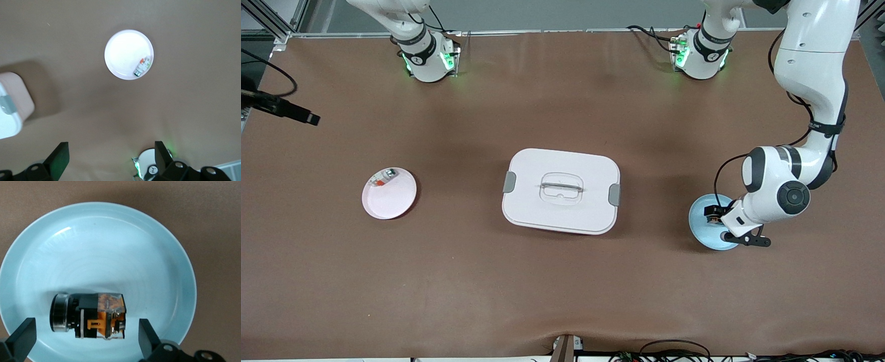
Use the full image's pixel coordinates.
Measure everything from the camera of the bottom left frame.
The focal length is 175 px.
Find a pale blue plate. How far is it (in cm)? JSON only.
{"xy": [34, 255], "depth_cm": 16.5}
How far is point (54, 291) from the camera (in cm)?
17.8
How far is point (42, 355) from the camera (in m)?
0.187
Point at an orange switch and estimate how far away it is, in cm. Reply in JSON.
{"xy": [90, 316], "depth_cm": 14.8}
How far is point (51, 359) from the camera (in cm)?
18.9
